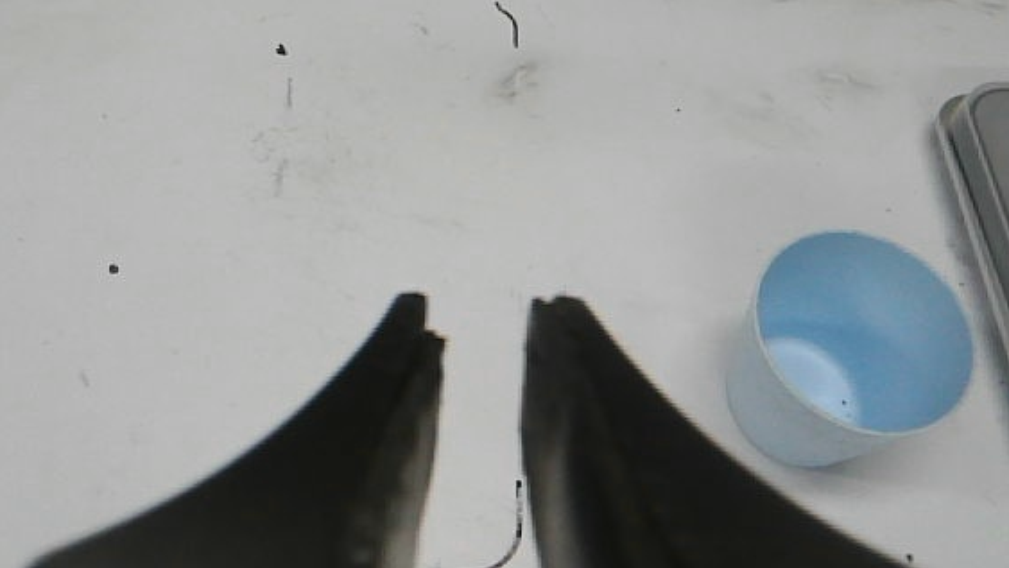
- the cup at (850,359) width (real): 9 cm
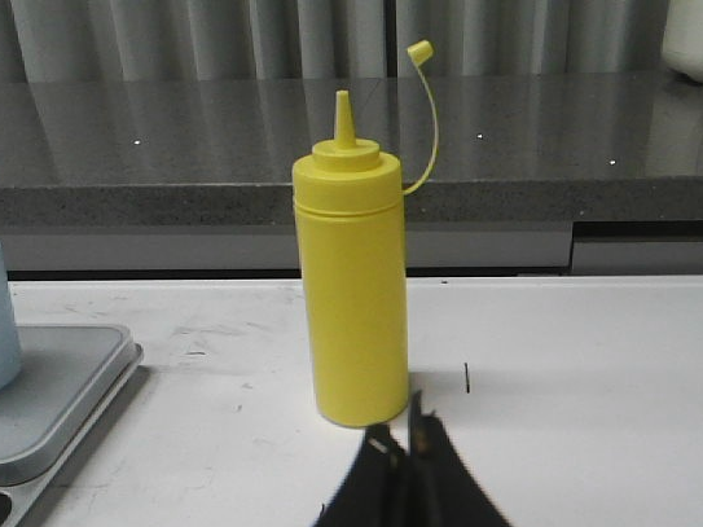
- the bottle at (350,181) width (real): 6 cm
